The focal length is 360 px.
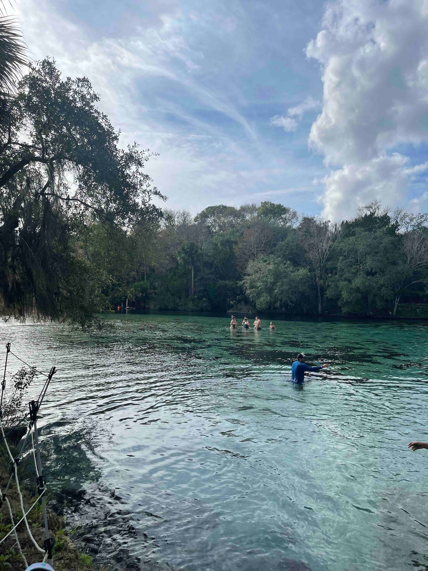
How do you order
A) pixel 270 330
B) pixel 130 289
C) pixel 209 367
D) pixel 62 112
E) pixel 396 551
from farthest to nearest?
pixel 270 330 > pixel 209 367 > pixel 130 289 > pixel 62 112 > pixel 396 551

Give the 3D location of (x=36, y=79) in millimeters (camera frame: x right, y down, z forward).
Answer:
(-5075, -5901, 10438)

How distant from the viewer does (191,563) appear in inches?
205

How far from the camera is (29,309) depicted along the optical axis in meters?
10.8

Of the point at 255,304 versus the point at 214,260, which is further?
the point at 214,260

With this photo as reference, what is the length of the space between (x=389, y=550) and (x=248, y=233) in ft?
220

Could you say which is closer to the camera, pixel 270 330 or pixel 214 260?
pixel 270 330

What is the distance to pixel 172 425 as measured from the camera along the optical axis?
10625mm

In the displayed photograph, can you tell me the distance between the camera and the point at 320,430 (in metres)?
10.2

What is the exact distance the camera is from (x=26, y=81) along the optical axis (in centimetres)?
1031

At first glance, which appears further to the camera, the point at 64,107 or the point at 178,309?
the point at 178,309

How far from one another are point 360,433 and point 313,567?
5550mm

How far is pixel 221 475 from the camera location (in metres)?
7.82

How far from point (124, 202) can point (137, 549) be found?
9.69 metres

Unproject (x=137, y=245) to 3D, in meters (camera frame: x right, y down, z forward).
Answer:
(-2.74, -1.42, 13.05)

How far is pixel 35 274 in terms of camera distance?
32.3ft

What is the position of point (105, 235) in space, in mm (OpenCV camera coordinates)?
(-3791, -1768, 12781)

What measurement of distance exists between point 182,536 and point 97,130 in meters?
10.8

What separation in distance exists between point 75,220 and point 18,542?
32.3 ft

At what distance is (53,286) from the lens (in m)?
10.4

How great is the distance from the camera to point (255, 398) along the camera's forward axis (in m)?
13.5

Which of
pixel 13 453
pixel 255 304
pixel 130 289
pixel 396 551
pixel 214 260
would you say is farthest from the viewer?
pixel 214 260

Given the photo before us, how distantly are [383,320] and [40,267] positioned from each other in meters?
48.0
